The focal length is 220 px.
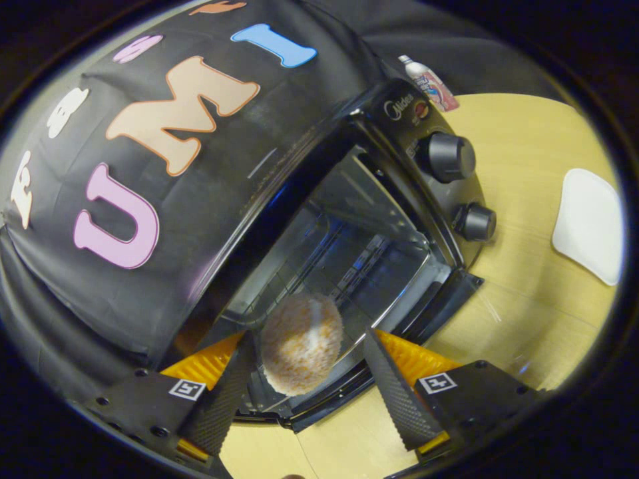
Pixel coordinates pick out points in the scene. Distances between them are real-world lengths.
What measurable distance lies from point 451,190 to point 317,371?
0.165 m

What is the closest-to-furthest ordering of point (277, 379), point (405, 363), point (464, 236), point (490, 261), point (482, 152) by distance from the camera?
point (405, 363)
point (277, 379)
point (464, 236)
point (490, 261)
point (482, 152)

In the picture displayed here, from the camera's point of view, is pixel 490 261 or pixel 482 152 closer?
pixel 490 261

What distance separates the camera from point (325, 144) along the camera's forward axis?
0.302 feet

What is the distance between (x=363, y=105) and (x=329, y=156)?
38mm

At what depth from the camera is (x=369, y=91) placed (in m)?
0.090

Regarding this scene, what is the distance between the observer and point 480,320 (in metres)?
0.144

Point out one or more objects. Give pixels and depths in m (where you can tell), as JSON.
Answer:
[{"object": "wooden table", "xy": [518, 313]}, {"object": "white plate", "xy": [590, 223]}, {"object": "black toaster oven", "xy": [395, 142], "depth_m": 0.100}, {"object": "small bottle", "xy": [428, 83]}, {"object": "wire rack", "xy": [345, 266]}]

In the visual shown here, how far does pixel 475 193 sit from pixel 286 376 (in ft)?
0.699

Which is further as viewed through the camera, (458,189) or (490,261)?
(490,261)

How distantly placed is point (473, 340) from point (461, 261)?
84 mm

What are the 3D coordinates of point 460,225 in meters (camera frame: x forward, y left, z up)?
(0.141, -0.108, 0.014)

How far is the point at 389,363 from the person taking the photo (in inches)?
3.55

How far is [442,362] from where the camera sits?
84 millimetres

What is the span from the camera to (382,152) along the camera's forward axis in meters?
0.104

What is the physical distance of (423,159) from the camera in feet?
0.363

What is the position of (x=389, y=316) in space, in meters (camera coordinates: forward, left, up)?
(0.180, -0.065, -0.079)

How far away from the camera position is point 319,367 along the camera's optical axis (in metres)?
0.116
